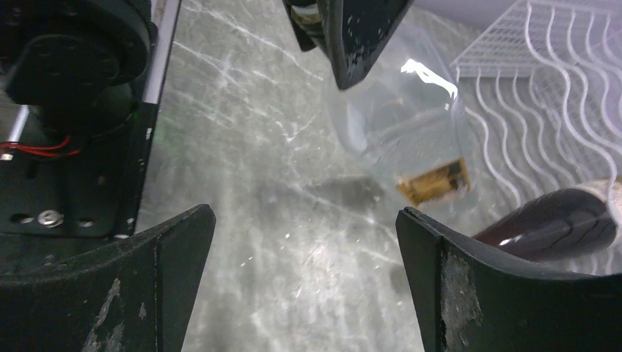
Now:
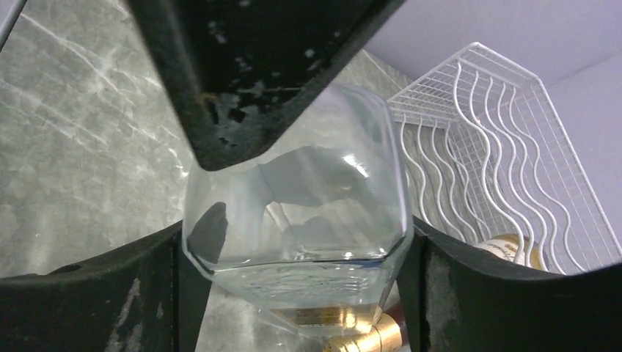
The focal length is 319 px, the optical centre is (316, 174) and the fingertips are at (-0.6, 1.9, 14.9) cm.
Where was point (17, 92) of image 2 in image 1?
[180, 94]
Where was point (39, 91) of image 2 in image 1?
[191, 91]
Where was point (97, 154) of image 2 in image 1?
[230, 130]
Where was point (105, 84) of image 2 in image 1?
[228, 80]
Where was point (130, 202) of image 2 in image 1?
[255, 162]
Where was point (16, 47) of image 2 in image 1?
[175, 64]
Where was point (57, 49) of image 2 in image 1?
[196, 61]
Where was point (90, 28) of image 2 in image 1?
[213, 42]
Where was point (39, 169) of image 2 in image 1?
[199, 143]
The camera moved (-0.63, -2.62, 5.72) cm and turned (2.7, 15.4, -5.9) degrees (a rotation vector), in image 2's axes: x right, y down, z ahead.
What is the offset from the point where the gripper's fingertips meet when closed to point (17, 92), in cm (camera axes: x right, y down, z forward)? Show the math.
Match in image 1: (180, 94)
Lens distortion: small
Without the rotation = (180, 94) rotated by (-2.7, -15.4, 5.9) degrees = (76, 77)
Shift in x = 76 - 17 = 59 px
Pixels from centre = 76 - 316 = -240 px
Depth = (focal length * move right - pixels from centre * move ahead) / shift = (319 * (-0.63) - (-240) * 5.72) / 59 = (-200.97 - (-1372.8)) / 59 = 1171.83 / 59 = 19.9 cm
Right of the camera: about -18.9 cm
Down from the camera: about -5.1 cm
Offset = (right, down, depth) - fingertips = (-18.9, -5.1, 19.9) - (-0.6, 1.9, 14.9) = (-18.3, -7.0, 5.0) cm
Between the fingers? no
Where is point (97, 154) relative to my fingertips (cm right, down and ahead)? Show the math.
Match in image 1: (230, 130)
Lens distortion: small, but the parallax is too slight for a reliable depth
Estimated depth: about 20.7 cm
Right of the camera: about -14.4 cm
Down from the camera: about -1.3 cm
Offset = (right, down, depth) - fingertips = (-14.4, -1.3, 20.7) - (-0.6, 1.9, 14.9) = (-13.8, -3.2, 5.8) cm
Between the fingers? no
